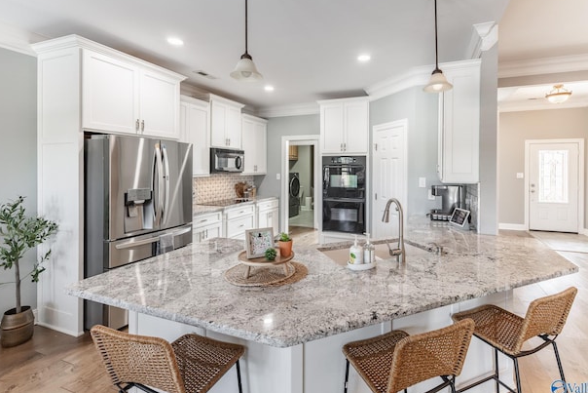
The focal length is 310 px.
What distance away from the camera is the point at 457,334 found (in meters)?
1.18

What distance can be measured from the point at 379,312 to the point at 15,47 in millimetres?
3570

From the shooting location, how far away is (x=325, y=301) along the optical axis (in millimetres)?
1282

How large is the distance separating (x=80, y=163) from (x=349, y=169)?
11.2 ft

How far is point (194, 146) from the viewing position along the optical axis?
4.24 m

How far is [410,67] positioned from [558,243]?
468 cm

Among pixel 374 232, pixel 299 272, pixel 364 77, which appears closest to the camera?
pixel 299 272

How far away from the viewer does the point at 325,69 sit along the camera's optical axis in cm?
374

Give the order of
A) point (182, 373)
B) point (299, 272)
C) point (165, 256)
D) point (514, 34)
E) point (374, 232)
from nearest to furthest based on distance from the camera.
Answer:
point (182, 373)
point (299, 272)
point (165, 256)
point (514, 34)
point (374, 232)

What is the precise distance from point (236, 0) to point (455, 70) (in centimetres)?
191

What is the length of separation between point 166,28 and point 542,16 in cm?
330

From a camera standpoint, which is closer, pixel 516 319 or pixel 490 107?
pixel 516 319

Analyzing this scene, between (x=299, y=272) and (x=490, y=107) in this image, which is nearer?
(x=299, y=272)

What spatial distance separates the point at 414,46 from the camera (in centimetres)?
301

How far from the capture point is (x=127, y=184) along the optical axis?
2816 millimetres

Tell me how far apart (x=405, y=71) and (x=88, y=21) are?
323 cm

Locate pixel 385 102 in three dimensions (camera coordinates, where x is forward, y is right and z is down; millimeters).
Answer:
(4311, 1281, -1297)

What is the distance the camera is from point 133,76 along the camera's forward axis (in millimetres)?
3067

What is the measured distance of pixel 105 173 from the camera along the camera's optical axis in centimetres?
269

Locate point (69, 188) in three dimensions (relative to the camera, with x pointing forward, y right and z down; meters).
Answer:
(2.75, -1.94, -0.07)

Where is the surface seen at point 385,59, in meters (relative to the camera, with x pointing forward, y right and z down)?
(3.38, 0.99, -1.48)

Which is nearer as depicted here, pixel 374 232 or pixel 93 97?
pixel 93 97

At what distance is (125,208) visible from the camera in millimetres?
2812
